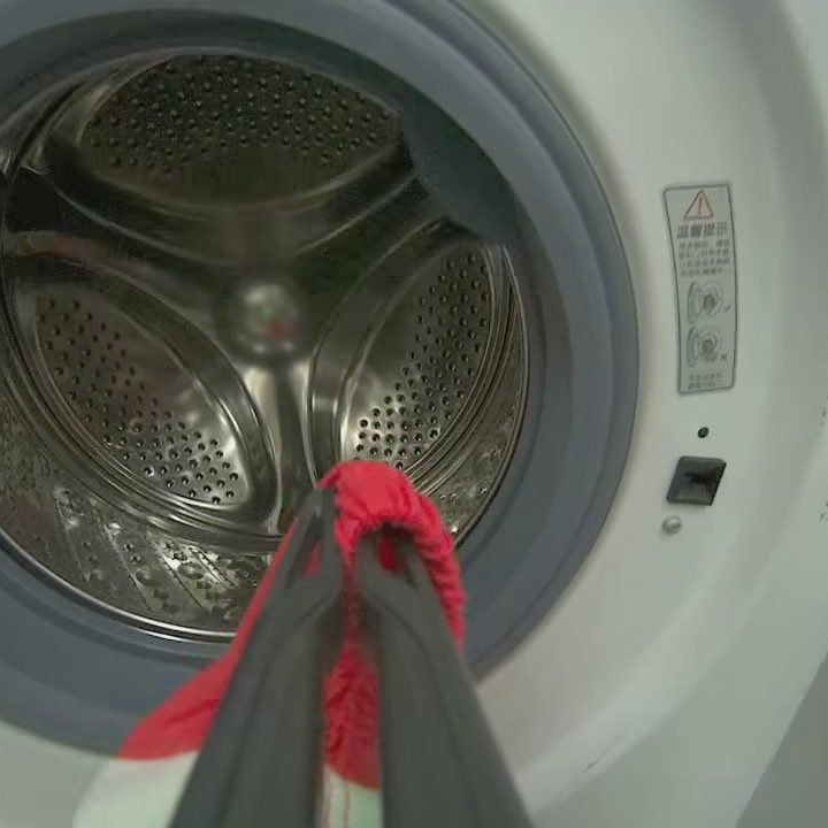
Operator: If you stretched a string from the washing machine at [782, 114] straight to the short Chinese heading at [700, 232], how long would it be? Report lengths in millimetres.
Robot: 43 mm
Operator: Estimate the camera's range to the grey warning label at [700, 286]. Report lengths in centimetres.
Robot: 20.4 cm
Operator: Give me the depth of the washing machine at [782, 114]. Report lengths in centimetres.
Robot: 17.8 cm
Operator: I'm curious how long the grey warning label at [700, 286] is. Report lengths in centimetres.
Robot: 7.9 cm
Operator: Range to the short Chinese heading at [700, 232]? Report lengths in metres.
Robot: 0.197 m
